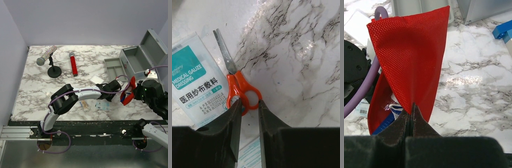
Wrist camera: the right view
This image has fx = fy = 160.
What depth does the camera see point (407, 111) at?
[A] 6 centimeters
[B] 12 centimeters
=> B
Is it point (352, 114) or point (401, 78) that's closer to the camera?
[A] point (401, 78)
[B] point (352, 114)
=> A
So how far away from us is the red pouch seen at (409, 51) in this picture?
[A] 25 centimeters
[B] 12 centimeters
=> B
